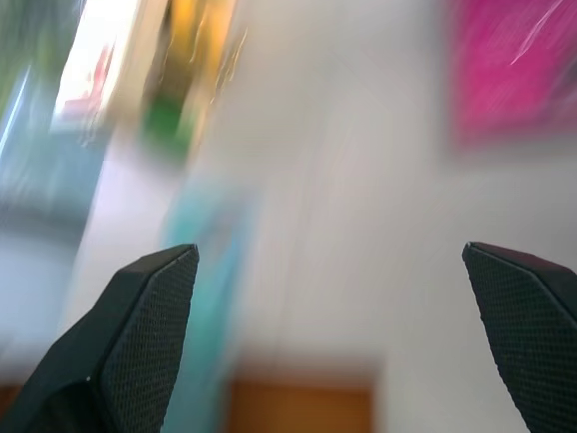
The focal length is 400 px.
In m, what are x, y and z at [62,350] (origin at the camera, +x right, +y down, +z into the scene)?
(-0.035, 0.021, 0.061)

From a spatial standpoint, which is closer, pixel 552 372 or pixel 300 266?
pixel 552 372

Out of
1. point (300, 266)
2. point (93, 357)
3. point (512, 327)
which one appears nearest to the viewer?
point (93, 357)

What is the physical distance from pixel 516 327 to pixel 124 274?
3.18 inches

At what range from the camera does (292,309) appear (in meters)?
0.373

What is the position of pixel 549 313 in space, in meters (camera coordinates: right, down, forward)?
(0.047, 0.017, 0.069)

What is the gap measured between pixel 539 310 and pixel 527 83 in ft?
0.973

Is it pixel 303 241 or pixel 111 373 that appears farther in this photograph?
pixel 303 241

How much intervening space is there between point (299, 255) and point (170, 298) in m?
0.305

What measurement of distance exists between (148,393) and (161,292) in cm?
1.9

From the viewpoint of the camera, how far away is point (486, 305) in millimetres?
93

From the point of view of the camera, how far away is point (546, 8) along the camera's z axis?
11.96 inches

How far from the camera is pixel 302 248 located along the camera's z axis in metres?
0.386

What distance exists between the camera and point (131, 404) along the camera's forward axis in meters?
0.064

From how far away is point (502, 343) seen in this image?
0.086 metres

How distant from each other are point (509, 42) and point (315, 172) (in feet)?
0.651

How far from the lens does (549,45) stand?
29.8 cm

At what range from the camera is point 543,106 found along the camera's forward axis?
294mm

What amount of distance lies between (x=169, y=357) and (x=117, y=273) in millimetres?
20

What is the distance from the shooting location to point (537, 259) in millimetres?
80

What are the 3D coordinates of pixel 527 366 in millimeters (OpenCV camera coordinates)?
(47, 30, 76)

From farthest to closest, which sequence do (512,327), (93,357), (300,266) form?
(300,266) → (512,327) → (93,357)

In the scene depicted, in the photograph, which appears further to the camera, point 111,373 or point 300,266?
point 300,266
